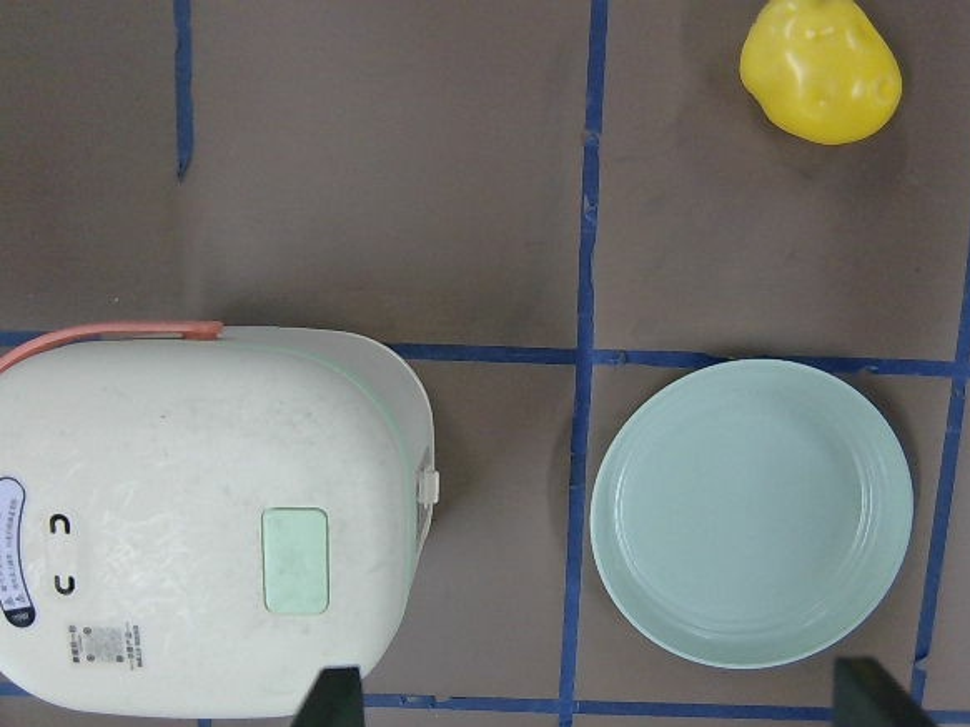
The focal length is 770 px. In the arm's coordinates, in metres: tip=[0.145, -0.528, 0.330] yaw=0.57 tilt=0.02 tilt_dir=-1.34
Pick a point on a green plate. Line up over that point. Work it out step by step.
Green plate: at (752, 498)
Going straight down, the gripper lands at: (560, 431)
Gap right in the picture ≈ 0.124 m
Gap up in the picture ≈ -0.046 m
Picture right, in the arm's axes = (cos(yaw), sin(yaw)) = (cos(0.57), sin(0.57)) = (0.842, 0.540)
Picture up, in the arm's axes = (-sin(yaw), cos(yaw)) = (-0.540, 0.842)
Move = gap right · picture right + gap up · picture up = 0.124 · (0.842, 0.540) + (-0.046) · (-0.540, 0.842) = (0.129, 0.028) m
Target = tip + move = (0.145, -0.528) + (0.129, 0.028) = (0.274, -0.500) m
Length of the move = √(0.129² + 0.028²) = 0.132 m
Lined up to begin with (within 0.02 m)? 0.132 ≥ 0.02, so no
